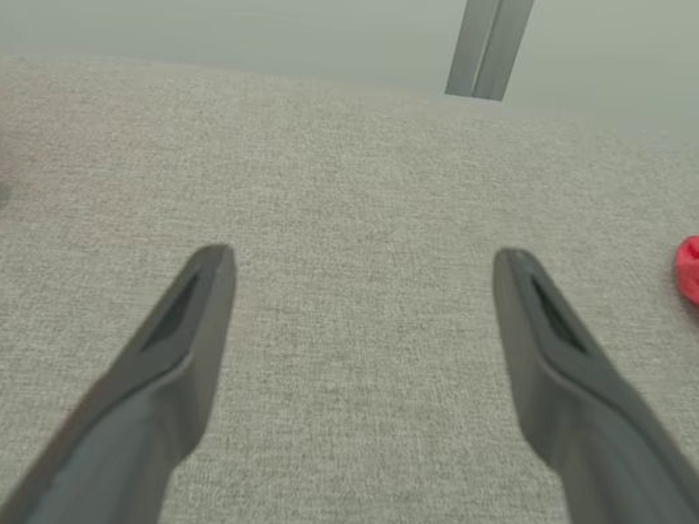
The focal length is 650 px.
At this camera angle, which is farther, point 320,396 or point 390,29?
point 390,29

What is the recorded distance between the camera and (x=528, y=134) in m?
0.419

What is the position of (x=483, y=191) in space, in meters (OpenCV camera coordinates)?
(0.072, -0.038, 0.341)

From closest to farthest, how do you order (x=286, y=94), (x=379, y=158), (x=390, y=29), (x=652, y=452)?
(x=652, y=452)
(x=379, y=158)
(x=286, y=94)
(x=390, y=29)

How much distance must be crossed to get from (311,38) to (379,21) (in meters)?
0.081

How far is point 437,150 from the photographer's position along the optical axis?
14.72 inches

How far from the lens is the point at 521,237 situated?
311mm

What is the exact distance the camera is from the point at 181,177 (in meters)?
0.311

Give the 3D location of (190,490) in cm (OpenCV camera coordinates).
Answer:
(-4.7, 6.8, 19.3)

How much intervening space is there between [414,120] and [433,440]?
0.802 ft

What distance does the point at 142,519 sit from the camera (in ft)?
0.239

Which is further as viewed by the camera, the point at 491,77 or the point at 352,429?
the point at 491,77

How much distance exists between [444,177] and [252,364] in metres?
0.168

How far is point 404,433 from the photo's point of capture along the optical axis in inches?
8.55

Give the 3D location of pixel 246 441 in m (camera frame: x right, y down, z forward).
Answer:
(-0.033, 0.057, 0.207)

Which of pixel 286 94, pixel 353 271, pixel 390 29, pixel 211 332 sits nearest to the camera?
pixel 211 332

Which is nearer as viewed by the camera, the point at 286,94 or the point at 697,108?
the point at 286,94

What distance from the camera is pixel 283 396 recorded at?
0.221 metres

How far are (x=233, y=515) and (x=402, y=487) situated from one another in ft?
0.171

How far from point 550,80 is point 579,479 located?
0.777 meters

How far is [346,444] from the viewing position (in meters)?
0.211

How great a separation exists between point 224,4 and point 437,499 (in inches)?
25.21

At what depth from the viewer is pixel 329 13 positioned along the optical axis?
0.716m
